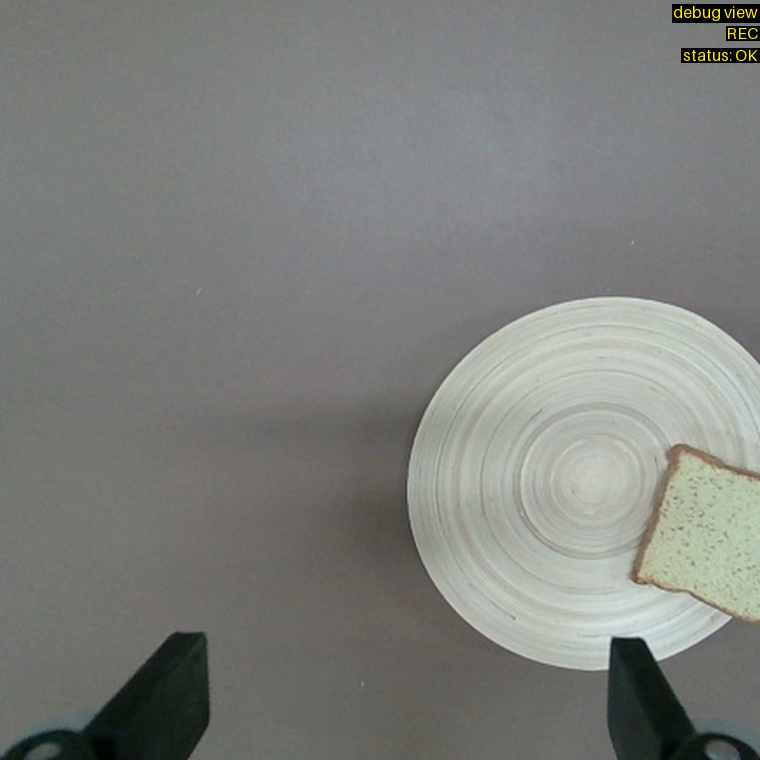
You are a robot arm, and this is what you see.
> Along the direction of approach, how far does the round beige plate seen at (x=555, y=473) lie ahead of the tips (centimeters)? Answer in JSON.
{"value_cm": 37.6}
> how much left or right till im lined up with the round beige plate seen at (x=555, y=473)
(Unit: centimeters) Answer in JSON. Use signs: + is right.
{"right_cm": 9.0}
